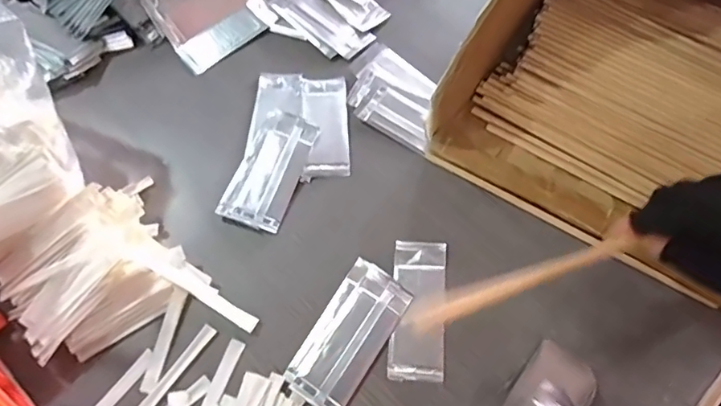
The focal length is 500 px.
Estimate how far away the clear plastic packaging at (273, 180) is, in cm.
51.2
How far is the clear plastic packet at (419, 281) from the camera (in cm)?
44.4
